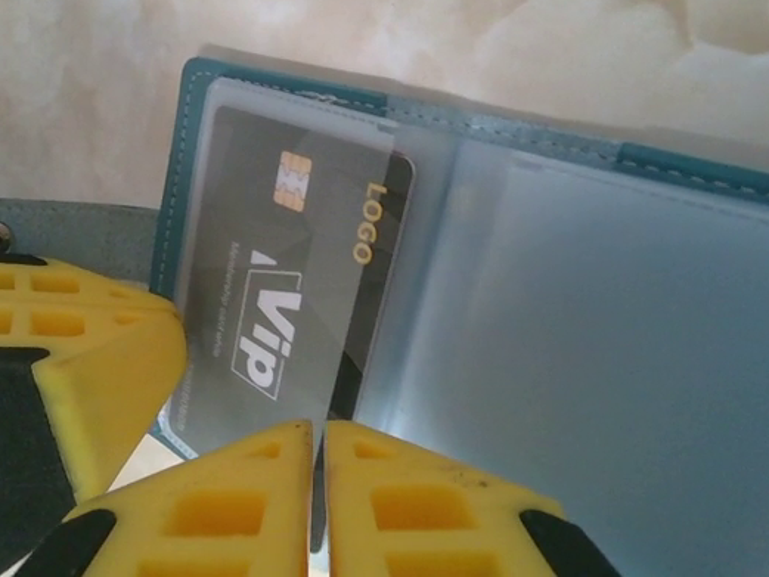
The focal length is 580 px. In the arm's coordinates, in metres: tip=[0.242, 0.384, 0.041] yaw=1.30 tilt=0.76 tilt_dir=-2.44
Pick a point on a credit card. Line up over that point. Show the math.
Credit card: at (288, 267)
Where the gripper would land: (386, 411)
Error right in the image ≈ -0.023 m
Error up in the image ≈ 0.026 m
Image right, in the arm's axes = (cos(yaw), sin(yaw)) = (cos(1.30), sin(1.30)) = (0.267, 0.964)
Image up, in the arm's axes = (-sin(yaw), cos(yaw)) = (-0.964, 0.267)
Move = error right × image right + error up × image up = -0.023 × (0.267, 0.964) + 0.026 × (-0.964, 0.267) = (-0.031, -0.015) m
Goal = tip + move = (0.242, 0.384) + (-0.031, -0.015) = (0.211, 0.369) m
Length of the move = √((-0.031)² + (-0.015)²) = 0.034 m
Already lined up (within 0.02 m)? 0.034 ≥ 0.02, so no
